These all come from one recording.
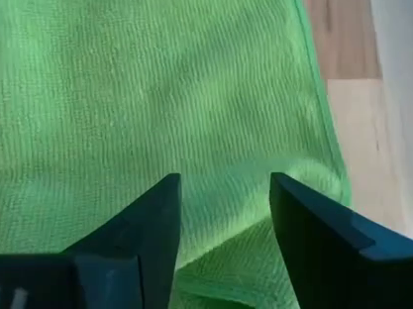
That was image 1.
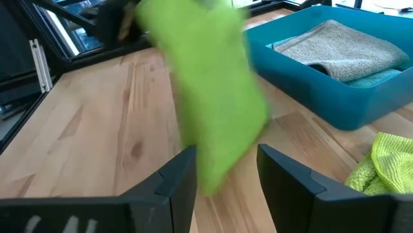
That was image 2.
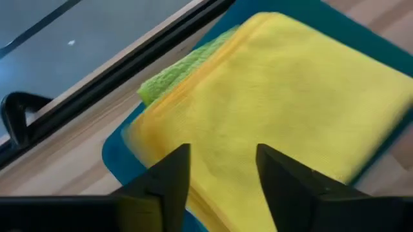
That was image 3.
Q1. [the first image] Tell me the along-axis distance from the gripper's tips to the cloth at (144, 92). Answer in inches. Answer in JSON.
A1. {"estimate_in": 1.7}

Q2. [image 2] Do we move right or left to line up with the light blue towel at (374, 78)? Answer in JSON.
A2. {"estimate": "right"}

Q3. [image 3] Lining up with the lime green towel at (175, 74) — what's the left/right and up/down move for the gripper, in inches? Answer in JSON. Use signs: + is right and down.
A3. {"right_in": -1.8, "down_in": -0.9}

